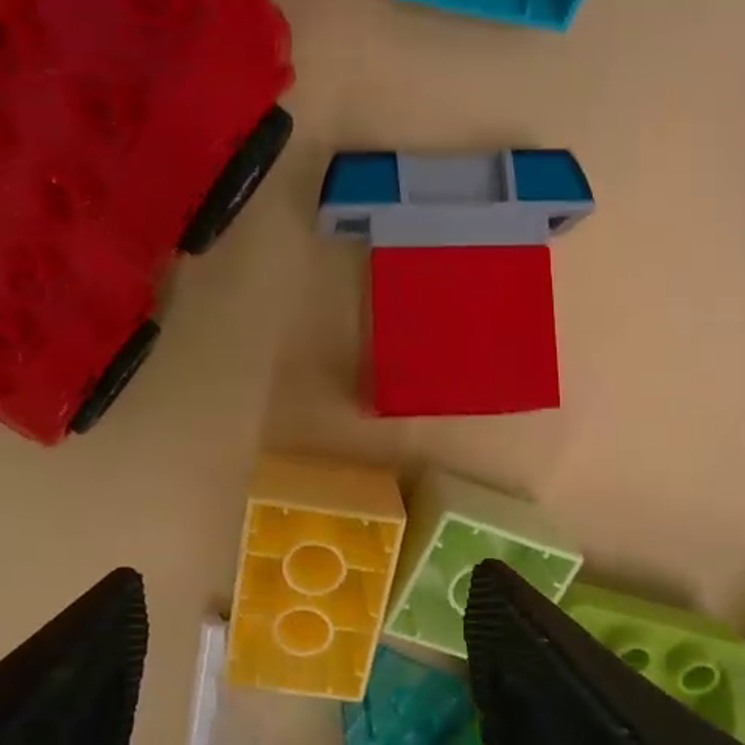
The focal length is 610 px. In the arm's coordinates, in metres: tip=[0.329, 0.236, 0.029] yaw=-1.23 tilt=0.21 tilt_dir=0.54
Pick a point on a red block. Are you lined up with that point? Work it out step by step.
Red block: at (464, 316)
Going straight down, the gripper lands at: (315, 500)
Error right in the picture ≈ 0.027 m
Error up in the picture ≈ 0.040 m
Picture right, in the arm's axes = (cos(yaw), sin(yaw)) = (cos(-1.23), sin(-1.23)) = (0.334, -0.942)
Picture up, in the arm's axes = (-sin(yaw), cos(yaw)) = (0.942, 0.334)
Move = error right × picture right + error up × picture up = 0.027 × (0.334, -0.942) + 0.040 × (0.942, 0.334) = (0.047, -0.012) m
Goal = tip + move = (0.329, 0.236) + (0.047, -0.012) = (0.376, 0.224) m
Distance to move = √(0.047² + (-0.012)²) = 0.049 m
Lined up (within 0.02 m)? 0.049 ≥ 0.02, so no
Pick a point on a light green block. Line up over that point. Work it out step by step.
Light green block: at (688, 652)
Going straight down, the gripper lands at: (315, 500)
Error right in the picture ≈ 0.085 m
Error up in the picture ≈ -0.039 m
Picture right, in the arm's axes = (cos(yaw), sin(yaw)) = (cos(-1.23), sin(-1.23)) = (0.334, -0.942)
Picture up, in the arm's axes = (-sin(yaw), cos(yaw)) = (0.942, 0.334)
Move = error right × picture right + error up × picture up = 0.085 × (0.334, -0.942) + (-0.039) × (0.942, 0.334) = (-0.008, -0.093) m
Goal = tip + move = (0.329, 0.236) + (-0.008, -0.093) = (0.321, 0.143) m
Distance to move = √((-0.008)² + (-0.093)²) = 0.093 m
Already lined up (within 0.02 m)? 0.093 ≥ 0.02, so no
